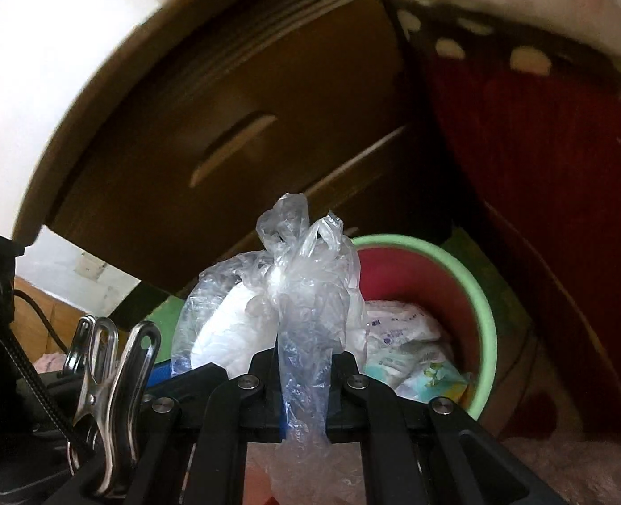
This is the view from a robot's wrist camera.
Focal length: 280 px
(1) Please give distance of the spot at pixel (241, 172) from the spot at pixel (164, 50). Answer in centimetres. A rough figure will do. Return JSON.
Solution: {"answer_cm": 14}
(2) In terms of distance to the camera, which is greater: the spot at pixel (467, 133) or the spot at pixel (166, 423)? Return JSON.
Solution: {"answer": "spot at pixel (467, 133)"}
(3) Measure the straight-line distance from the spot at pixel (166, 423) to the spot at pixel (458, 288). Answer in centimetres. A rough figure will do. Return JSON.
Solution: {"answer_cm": 23}
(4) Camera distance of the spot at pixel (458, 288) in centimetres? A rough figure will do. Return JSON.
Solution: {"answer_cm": 21}
